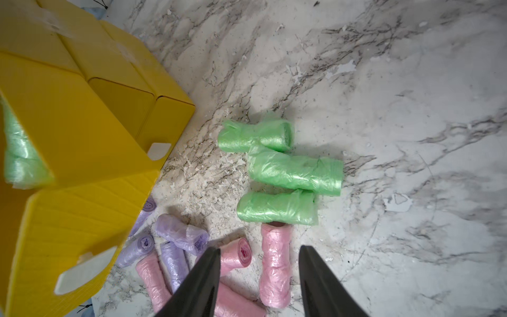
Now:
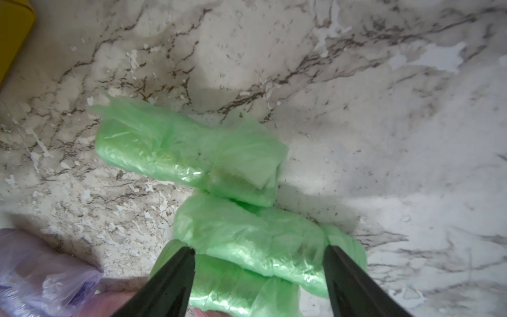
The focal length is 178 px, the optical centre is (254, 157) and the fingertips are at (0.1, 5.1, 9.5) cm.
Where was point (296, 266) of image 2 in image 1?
[306, 176]
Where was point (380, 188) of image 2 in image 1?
[345, 131]
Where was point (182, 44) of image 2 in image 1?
[245, 100]
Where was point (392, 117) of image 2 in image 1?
[336, 96]
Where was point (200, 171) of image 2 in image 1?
[255, 138]
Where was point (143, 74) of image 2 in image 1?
[231, 116]
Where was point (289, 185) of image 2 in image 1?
[300, 145]
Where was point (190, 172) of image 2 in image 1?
[252, 140]
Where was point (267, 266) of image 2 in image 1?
[290, 179]
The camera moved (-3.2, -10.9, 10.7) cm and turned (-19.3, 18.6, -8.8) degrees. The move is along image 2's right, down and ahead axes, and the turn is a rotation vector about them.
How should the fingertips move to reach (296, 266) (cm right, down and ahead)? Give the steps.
Same point in image 1: (306, 176)
Lens distortion: small
Without the rotation = (306, 176) rotated by (19.3, -18.6, 8.8) degrees = (248, 119)
Parallax in y = 119 - 266 = -147 px
Pixels from centre = 119 - 157 = -38 px
Depth = (focal length * move down - pixels from centre * move ahead) / parallax = (178 * (-10.9) - (-38) * 10.7) / (-147) = (-1940.2 - (-406.6)) / (-147) = -1533.6 / (-147) = 10.4 cm
Right of the camera ≈ 2.4 cm
Down from the camera ≈ 6.0 cm
From the fingertips = (right, down, depth) - fingertips = (2.4, 6.0, 10.4) - (0.1, 5.1, 9.5) = (2.3, 0.9, 0.9) cm
Between the fingers? maybe
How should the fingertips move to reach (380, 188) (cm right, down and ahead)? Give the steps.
Same point in image 1: (345, 131)
Lens distortion: small
Without the rotation = (345, 131) rotated by (19.3, -18.6, 8.8) degrees = (293, 81)
Parallax in y = 81 - 188 = -107 px
Pixels from centre = 81 - 157 = -76 px
Depth = (focal length * move down - pixels from centre * move ahead) / parallax = (178 * (-10.9) - (-76) * 10.7) / (-107) = (-1940.2 - (-813.2)) / (-107) = -1127 / (-107) = 10.5 cm
Right of the camera = (x - centre x) * depth / focal length = (380 - 254) * 10.5 / 178 = 7.4 cm
Down from the camera = (y - centre y) * depth / focal length = (188 - 157) * 10.5 / 178 = 1.8 cm
From the fingertips = (right, down, depth) - fingertips = (7.4, 1.8, 10.5) - (0.1, 5.1, 9.5) = (7.3, -3.3, 1.0) cm
Between the fingers? no
